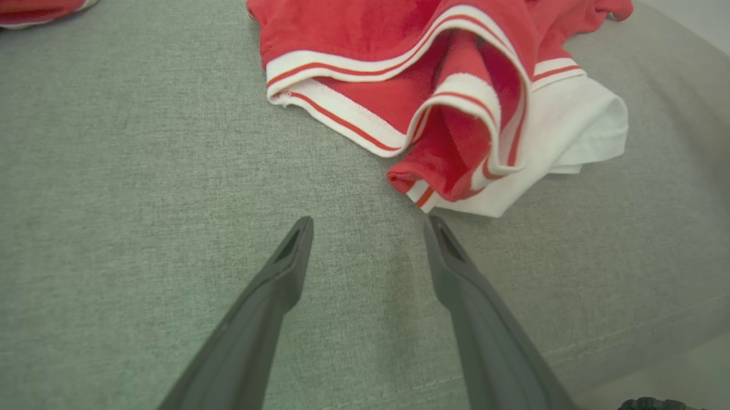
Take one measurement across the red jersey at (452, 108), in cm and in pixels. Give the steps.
Actual span ≈ 17.4 cm
Edge pixels: (302, 108), (626, 108)
Apparent span = 626 − 302 = 324 px
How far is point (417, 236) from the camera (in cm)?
13.6
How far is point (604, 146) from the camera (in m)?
0.150
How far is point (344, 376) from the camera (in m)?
0.111
